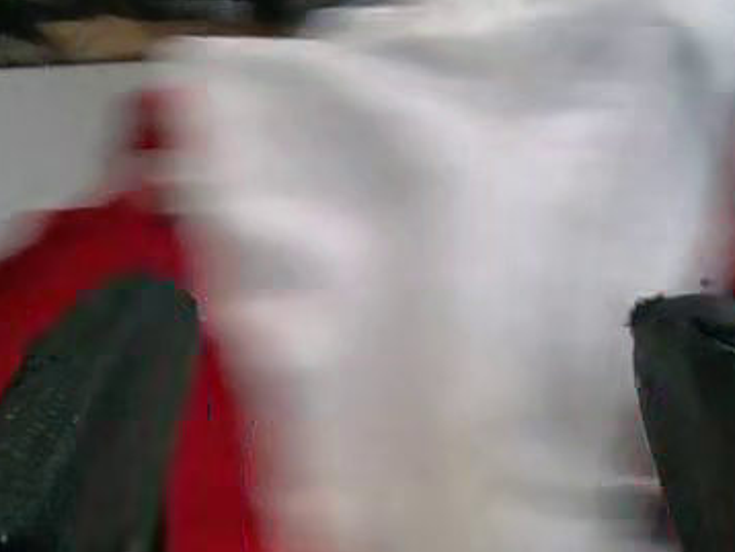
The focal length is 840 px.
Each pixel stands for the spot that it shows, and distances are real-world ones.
The distance from pixel (524, 179) to pixel (208, 161) is 3.5 inches.
For pixel (222, 335) versus pixel (524, 179), closer to the camera is pixel (222, 335).
Between pixel (703, 245) and pixel (352, 202), the object deeper in the scene is pixel (703, 245).
The depth at pixel (426, 185) is 8.7 inches.
